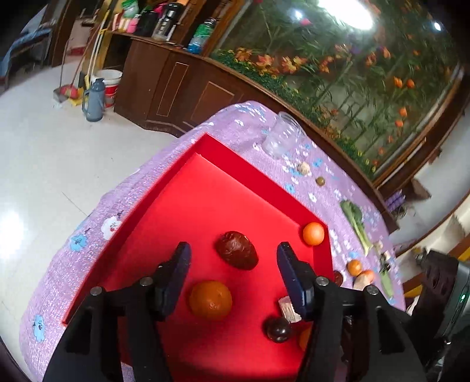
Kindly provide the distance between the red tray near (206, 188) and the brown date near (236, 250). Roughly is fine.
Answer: 8 cm
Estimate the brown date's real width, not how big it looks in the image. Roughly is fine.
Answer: 3 cm
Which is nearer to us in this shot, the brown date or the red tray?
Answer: the brown date
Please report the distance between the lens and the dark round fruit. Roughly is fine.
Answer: 13 cm
